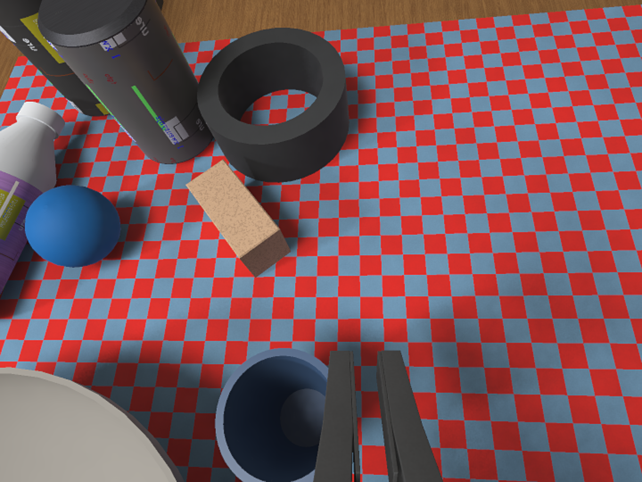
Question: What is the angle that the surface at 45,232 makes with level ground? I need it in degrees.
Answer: roughly 34 deg

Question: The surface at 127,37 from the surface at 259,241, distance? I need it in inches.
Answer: roughly 5.3 inches

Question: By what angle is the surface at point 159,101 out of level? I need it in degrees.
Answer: roughly 90 deg

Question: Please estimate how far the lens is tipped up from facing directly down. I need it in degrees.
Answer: roughly 24 deg

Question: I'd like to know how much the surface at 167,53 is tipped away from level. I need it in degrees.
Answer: roughly 90 deg

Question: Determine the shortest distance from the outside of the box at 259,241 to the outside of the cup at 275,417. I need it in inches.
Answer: roughly 2.8 inches

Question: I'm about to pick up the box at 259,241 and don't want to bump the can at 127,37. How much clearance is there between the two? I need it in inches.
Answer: roughly 1.8 inches

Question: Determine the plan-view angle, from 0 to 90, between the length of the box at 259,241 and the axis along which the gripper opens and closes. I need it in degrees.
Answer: roughly 53 deg

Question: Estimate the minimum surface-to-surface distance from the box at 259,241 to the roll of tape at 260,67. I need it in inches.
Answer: roughly 0.4 inches

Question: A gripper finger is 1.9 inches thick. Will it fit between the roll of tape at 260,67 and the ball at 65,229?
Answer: yes

